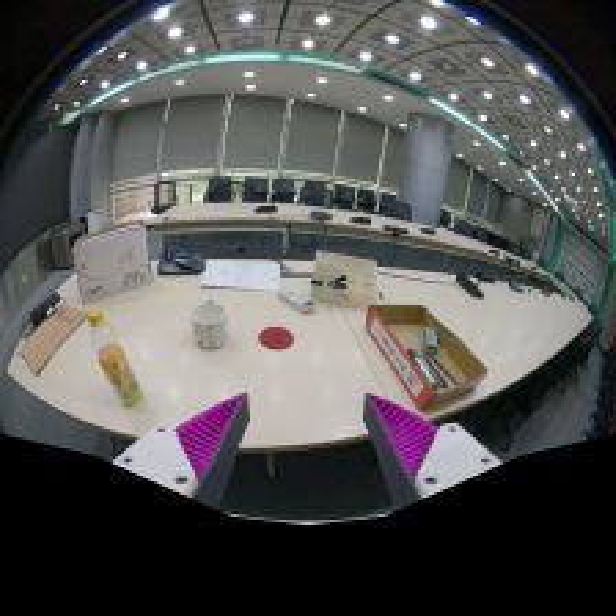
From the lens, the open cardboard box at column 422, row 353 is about 62 centimetres away.
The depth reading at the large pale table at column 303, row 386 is 49 centimetres.
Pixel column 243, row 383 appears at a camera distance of 48 centimetres.
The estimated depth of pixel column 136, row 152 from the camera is 326 centimetres.
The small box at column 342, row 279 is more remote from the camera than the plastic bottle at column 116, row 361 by 44 centimetres.
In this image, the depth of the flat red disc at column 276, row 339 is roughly 61 centimetres.
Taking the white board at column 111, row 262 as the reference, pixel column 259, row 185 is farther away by 392 centimetres.
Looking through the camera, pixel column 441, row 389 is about 51 centimetres away.
